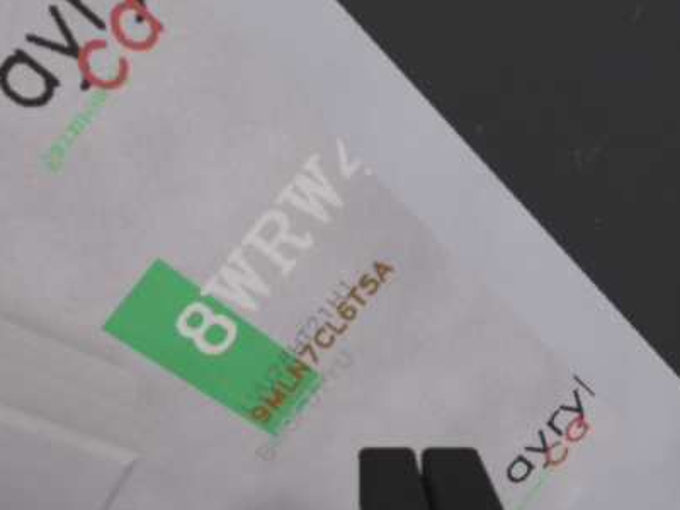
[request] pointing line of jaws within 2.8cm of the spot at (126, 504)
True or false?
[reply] false
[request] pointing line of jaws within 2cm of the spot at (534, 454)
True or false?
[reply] false
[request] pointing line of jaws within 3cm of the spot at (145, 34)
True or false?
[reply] false
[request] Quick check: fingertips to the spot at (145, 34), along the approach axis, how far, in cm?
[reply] 1.7cm
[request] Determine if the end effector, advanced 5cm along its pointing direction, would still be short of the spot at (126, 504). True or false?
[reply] false
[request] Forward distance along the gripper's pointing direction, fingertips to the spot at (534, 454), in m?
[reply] 0.059m
